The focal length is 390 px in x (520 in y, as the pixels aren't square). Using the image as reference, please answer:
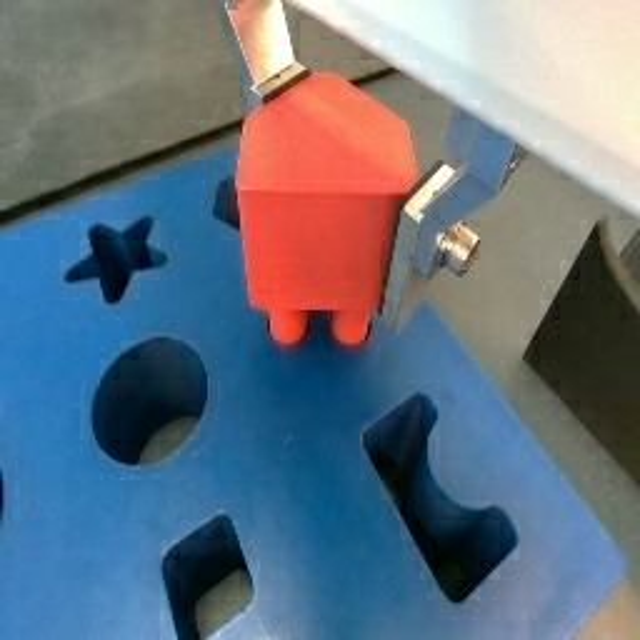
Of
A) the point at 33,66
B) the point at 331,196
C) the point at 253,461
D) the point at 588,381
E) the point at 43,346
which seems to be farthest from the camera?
the point at 33,66

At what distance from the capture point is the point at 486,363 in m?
0.222

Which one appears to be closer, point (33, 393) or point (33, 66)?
point (33, 393)

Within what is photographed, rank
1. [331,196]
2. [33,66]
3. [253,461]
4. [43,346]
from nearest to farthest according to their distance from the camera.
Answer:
[331,196] < [253,461] < [43,346] < [33,66]

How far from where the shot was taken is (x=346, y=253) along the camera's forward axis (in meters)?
0.127

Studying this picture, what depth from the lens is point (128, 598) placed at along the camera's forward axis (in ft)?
0.376

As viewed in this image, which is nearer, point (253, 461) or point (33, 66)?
point (253, 461)

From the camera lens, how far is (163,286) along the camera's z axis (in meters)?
0.176

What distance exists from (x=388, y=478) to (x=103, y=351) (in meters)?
0.132

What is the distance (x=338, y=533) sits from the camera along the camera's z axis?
0.126 metres

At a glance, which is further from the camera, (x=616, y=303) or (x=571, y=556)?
(x=616, y=303)

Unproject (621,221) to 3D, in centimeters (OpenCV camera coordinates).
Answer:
(23.2, -5.7, 29.1)

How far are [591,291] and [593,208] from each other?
0.512ft

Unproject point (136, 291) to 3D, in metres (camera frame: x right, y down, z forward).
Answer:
(-0.079, -0.011, 0.174)

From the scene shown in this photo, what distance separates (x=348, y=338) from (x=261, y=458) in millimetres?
50

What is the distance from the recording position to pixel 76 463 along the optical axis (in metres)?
0.134

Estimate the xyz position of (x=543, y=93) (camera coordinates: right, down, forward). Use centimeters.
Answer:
(3.9, -2.9, 6.5)

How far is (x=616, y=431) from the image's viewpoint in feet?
0.624

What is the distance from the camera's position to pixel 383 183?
0.114 metres

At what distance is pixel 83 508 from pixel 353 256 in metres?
0.108

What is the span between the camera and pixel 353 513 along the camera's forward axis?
0.129 metres

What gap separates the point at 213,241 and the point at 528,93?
152mm

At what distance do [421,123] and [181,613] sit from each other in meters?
0.333
